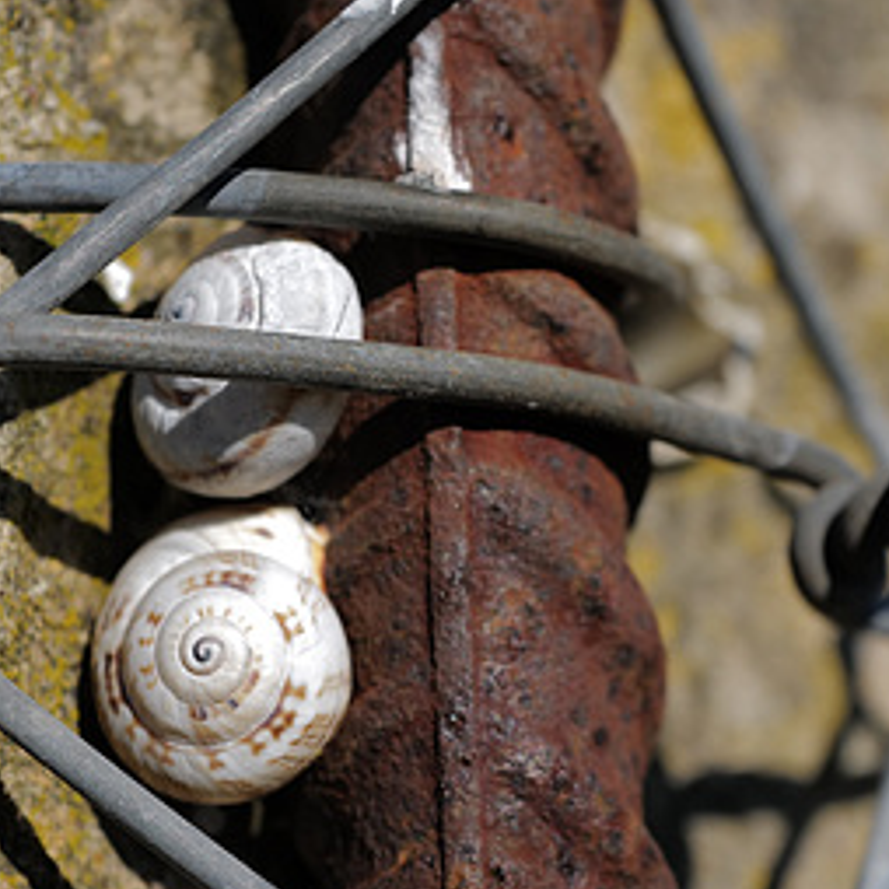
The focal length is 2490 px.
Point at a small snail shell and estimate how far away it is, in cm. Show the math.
Pixel: (222, 656)
Edge pixels: (194, 799), (250, 509)
Size in pixels = √((250 - 194)² + (799 - 509)²) = 295 px
True size ≈ 1.4 cm
Depth = focal length × true size / size in pixels = 2490 × 1.4 / 295 = 11.8 cm
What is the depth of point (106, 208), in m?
0.12
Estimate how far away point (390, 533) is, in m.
0.12
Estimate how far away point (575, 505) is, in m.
0.12
